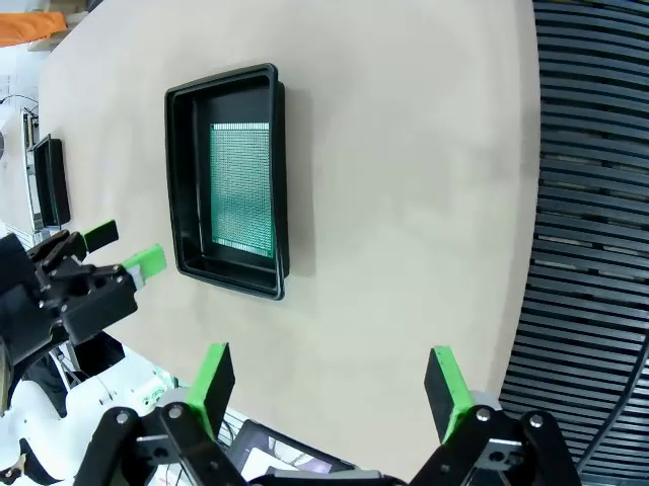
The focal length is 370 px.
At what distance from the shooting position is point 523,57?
0.584ft

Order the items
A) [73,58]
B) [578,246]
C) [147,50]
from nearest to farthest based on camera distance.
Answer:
[578,246], [147,50], [73,58]

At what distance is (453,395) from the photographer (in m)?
0.108

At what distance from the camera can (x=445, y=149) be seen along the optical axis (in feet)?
0.733

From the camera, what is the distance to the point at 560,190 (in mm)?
175

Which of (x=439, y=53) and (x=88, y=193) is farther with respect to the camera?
(x=88, y=193)

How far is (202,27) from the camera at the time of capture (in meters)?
0.301

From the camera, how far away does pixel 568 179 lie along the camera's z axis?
170mm

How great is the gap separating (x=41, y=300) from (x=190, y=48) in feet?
0.919

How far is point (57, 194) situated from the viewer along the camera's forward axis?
55.3 cm

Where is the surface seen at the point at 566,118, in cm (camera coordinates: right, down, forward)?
(13.6, -7.6, 16.1)

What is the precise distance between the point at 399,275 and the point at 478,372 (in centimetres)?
9.8

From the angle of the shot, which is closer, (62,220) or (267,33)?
(267,33)

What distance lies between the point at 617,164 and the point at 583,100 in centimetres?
4.1

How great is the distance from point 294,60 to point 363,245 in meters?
0.159

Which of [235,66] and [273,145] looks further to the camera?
[235,66]

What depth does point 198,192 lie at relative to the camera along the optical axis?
352mm

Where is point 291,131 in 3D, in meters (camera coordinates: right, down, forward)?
(-0.025, -0.100, 0.282)

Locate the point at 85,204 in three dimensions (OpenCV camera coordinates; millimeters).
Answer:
(-410, -87, 530)

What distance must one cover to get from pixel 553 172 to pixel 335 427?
0.309 m

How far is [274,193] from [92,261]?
1.595 ft

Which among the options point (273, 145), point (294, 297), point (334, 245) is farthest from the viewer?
point (294, 297)

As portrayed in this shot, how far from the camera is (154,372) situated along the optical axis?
2.621 ft
